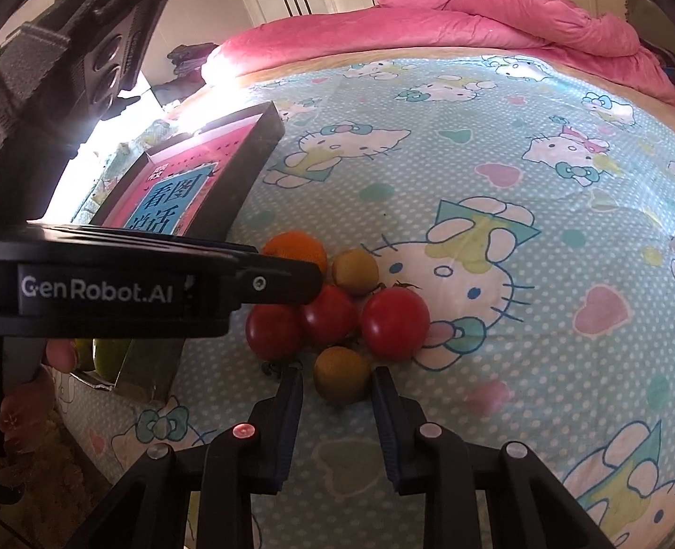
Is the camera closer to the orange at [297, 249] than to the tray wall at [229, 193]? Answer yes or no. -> Yes
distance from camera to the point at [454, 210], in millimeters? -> 161 millimeters, roughly.
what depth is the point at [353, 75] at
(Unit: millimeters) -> Roughly 370 millimeters.
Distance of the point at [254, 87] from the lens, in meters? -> Depth: 0.441 meters.
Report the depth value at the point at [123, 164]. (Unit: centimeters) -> About 43.1 centimeters from the camera.
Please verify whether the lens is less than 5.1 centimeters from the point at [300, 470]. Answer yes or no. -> No
